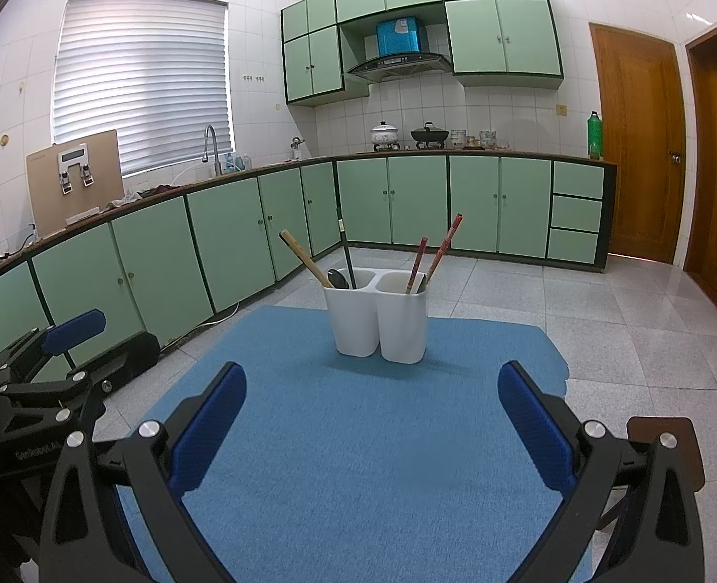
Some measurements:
1. which one closer to camera, the point at [600, 104] or the point at [301, 402]? Reply in plain English.
Should be the point at [301, 402].
2. What's the distance between the point at [156, 90] and the point at [629, 214]? Measure in m. Roughly is fine. Reply in plain English.
Straight line: 3.7 metres.
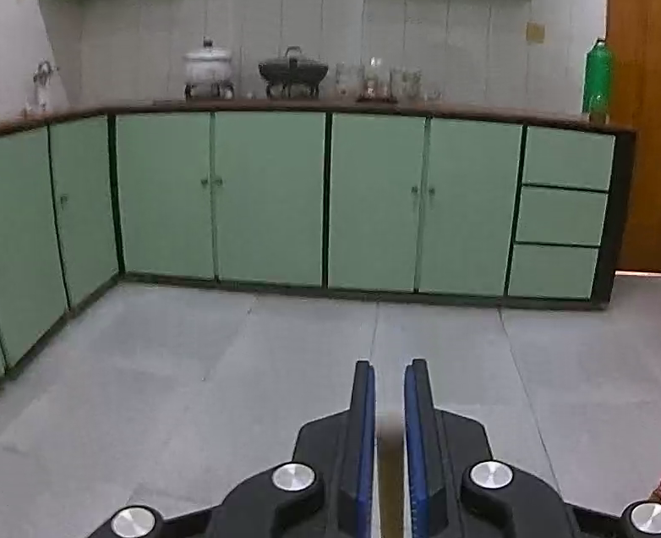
3. which one closer to camera, the point at [81, 93] or the point at [215, 218]? Reply in plain English.
Should be the point at [215, 218].
4. What's the distance between the point at [166, 222] and the point at [486, 8]? Measure in m. Roughly is fine. Reply in plain English.
Straight line: 1.7 metres.
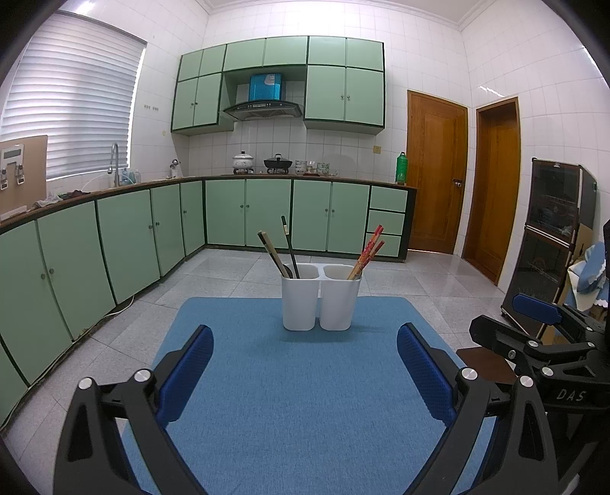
5. which one closer to camera, the point at [172, 181] or the point at [306, 248]? Reply in plain English.
Should be the point at [172, 181].
6. What's the distance between the point at [306, 248] and the point at [365, 161]? Measure in m. Roughly is fine. Reply in plain English.
Straight line: 1.2 metres.
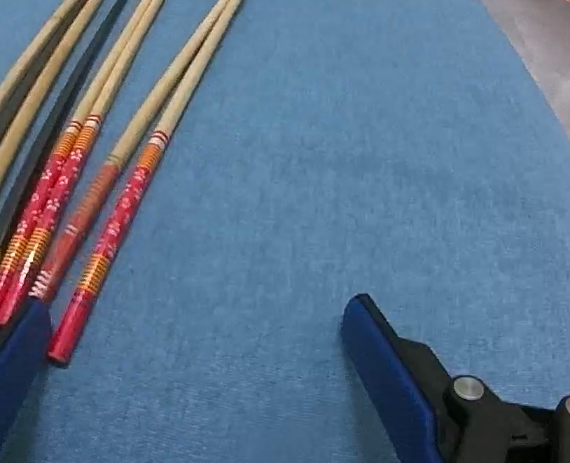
7. which one closer to camera, the point at [496, 139] or the point at [559, 94]? Reply in plain English.
Should be the point at [496, 139].
8. What's the distance between the point at [551, 258] and the point at [349, 442]? Measure in m. Roughly is fine. Reply in plain English.
Straight line: 0.1 metres.
